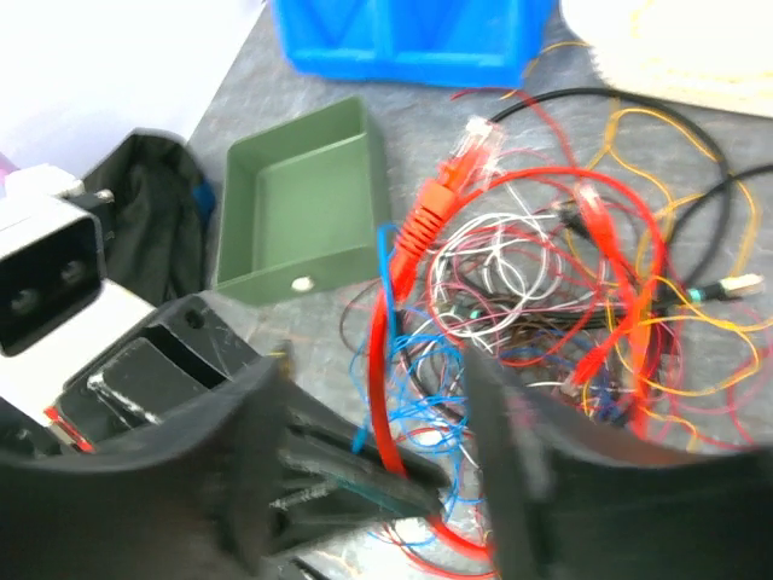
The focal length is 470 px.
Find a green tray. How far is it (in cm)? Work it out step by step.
Pixel: (307, 193)
Edge pixels: (221, 221), (386, 183)
Apparent span = √((386 - 221)² + (221 - 183)²) = 169 px
Physical span ≈ 19.2 cm
Depth = focal length × physical span / apparent span = 470 × 19.2 / 169 = 53.4 cm
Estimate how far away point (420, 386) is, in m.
0.428
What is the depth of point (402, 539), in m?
0.397
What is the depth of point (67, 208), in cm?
15.7
